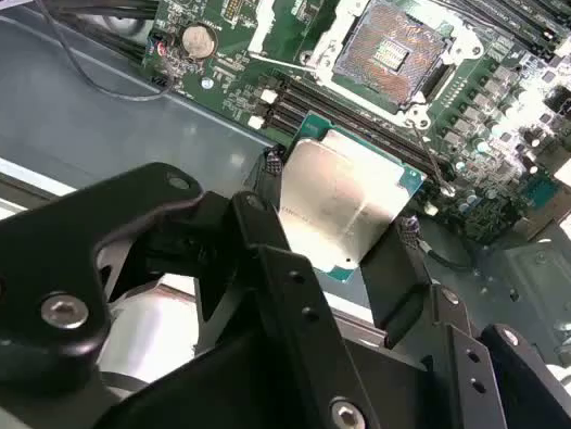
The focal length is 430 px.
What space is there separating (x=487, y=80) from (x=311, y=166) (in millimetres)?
194

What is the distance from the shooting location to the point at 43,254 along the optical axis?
0.072m

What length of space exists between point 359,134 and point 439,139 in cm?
5.8

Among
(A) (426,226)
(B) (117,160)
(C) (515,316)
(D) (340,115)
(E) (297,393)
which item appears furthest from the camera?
(A) (426,226)

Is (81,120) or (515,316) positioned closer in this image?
(81,120)

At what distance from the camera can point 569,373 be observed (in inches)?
8.81

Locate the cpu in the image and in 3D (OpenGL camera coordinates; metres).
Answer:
(340, 204), at (0.019, 0.003, -0.152)

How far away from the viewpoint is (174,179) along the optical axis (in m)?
0.109

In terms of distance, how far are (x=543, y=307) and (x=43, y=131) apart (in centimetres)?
29.5

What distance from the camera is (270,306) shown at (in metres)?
0.080

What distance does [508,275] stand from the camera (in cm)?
28.9

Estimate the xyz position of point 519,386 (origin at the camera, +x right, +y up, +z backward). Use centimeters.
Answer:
(5.6, -4.1, -9.9)

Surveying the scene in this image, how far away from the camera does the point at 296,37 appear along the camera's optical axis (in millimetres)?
278

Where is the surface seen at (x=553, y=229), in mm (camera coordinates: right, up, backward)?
(194, -11, -303)

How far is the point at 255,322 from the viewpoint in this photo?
3.44 inches

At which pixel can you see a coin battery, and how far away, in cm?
(199, 39), 27.7 cm

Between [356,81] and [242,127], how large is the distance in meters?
0.086

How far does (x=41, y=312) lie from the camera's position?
6.2 centimetres

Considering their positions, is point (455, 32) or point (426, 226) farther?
point (426, 226)
